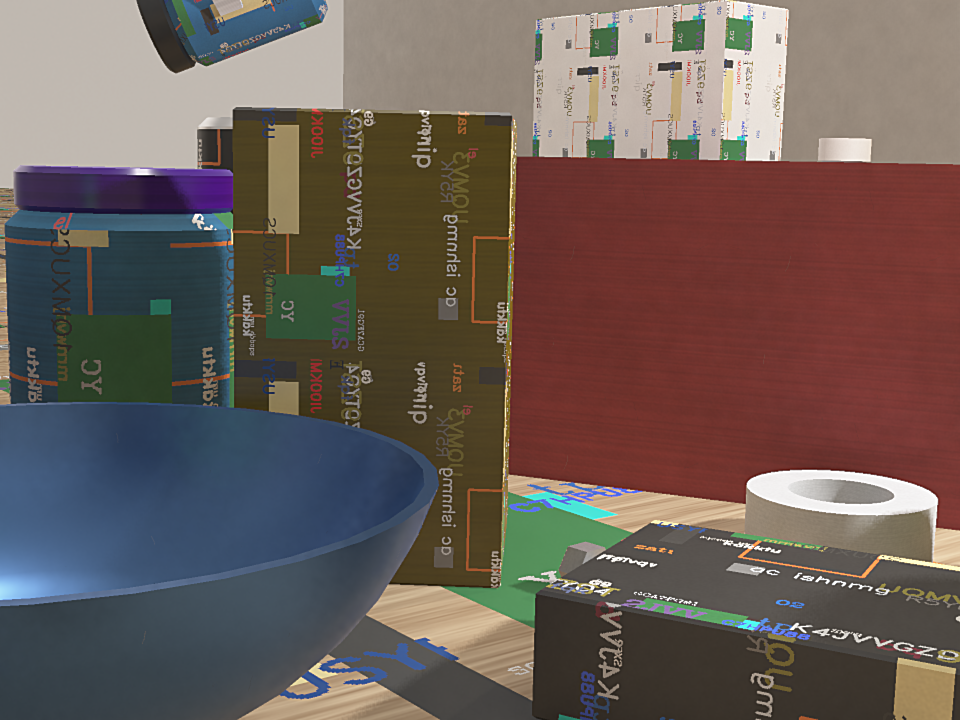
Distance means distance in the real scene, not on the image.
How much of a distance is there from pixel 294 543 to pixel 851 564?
132 mm

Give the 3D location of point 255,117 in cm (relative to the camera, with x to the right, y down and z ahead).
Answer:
(-6.0, -6.4, 35.1)

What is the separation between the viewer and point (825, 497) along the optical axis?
42.5 centimetres

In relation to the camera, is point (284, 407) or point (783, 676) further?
point (284, 407)

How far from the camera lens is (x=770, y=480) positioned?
16.55 inches

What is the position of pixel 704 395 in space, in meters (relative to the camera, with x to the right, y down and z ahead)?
(0.080, 0.013, 0.468)

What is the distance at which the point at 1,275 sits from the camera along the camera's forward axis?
4.252 feet

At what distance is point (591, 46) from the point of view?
33.69 inches

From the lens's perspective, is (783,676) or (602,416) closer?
(783,676)

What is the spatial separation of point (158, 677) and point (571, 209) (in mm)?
299

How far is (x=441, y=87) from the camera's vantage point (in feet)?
16.720

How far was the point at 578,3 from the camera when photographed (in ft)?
14.598

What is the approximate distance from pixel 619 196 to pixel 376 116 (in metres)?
0.145

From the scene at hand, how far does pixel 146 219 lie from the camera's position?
17.04 inches

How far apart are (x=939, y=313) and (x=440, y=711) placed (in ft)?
0.772

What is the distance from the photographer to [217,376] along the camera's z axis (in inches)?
17.89

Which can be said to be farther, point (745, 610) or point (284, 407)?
point (284, 407)
